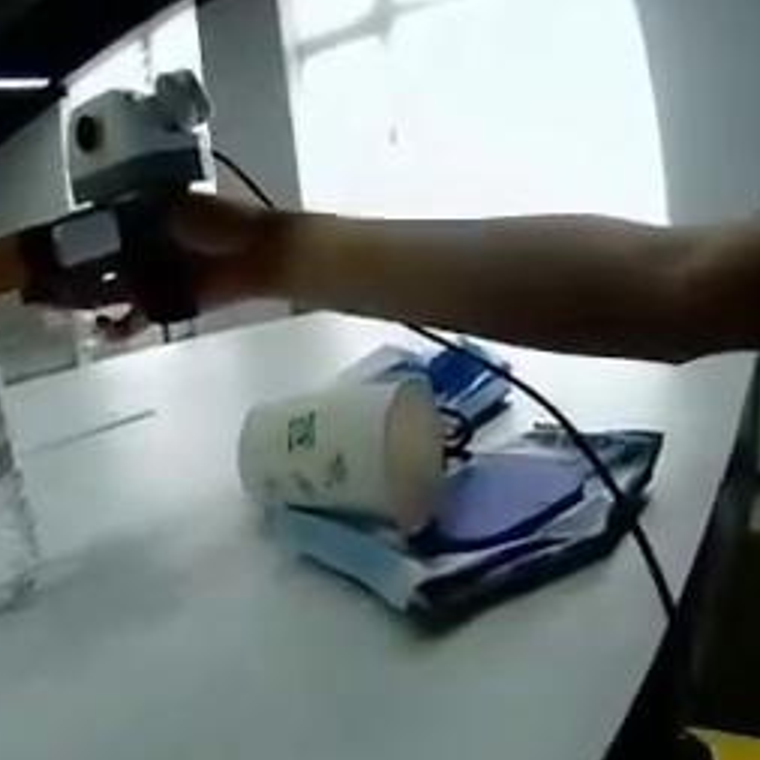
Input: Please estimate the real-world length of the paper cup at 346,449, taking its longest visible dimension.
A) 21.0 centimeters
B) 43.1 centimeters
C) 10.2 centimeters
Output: C
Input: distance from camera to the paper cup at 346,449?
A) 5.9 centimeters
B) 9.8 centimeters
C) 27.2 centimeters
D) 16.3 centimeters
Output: C
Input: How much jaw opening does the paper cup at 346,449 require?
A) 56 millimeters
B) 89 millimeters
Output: A
